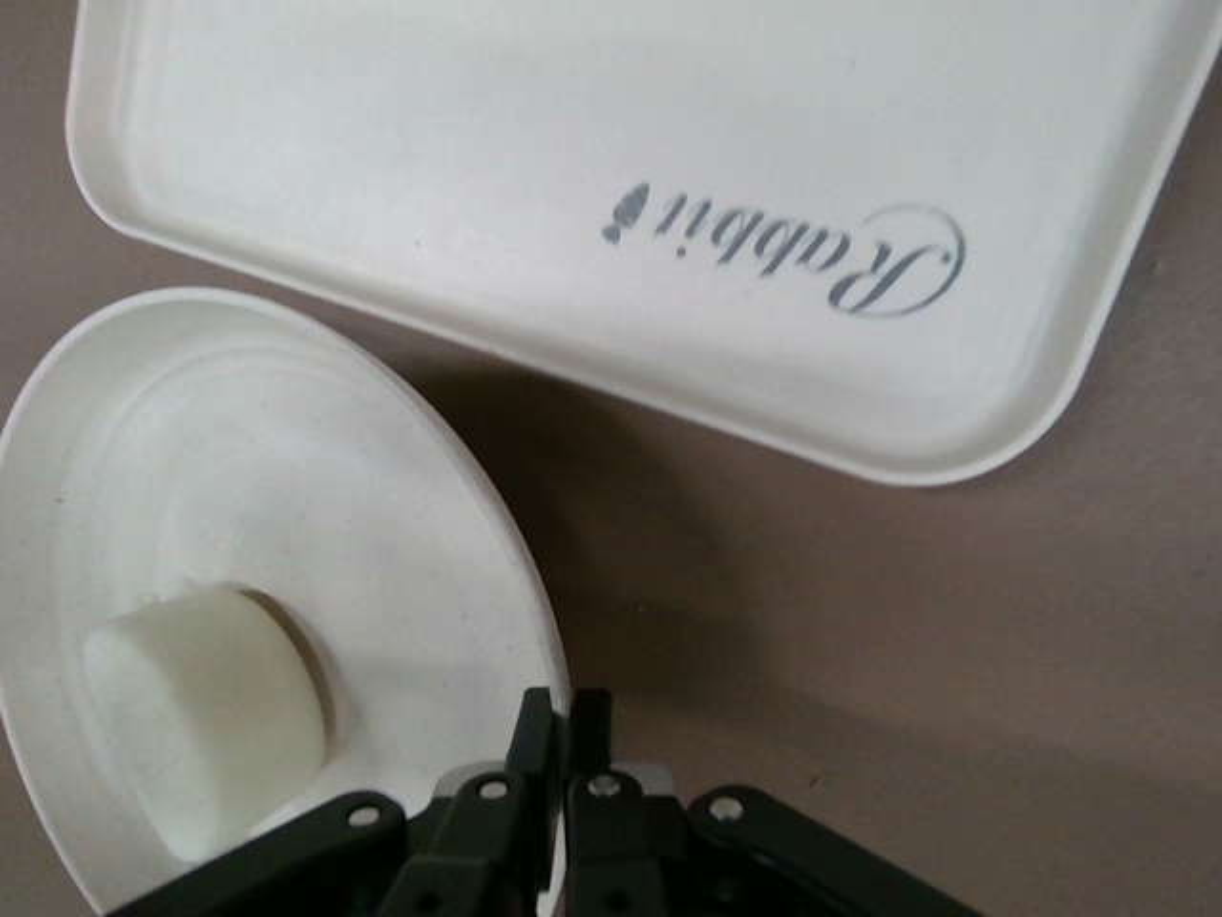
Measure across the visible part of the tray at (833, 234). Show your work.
True span ≈ 27.5 cm
Opposite edges: (151, 242), (1135, 242)
Apparent span = 1135 − 151 = 984 px
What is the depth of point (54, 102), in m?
0.261
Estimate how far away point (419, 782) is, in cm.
19.5
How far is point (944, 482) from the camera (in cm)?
16.7
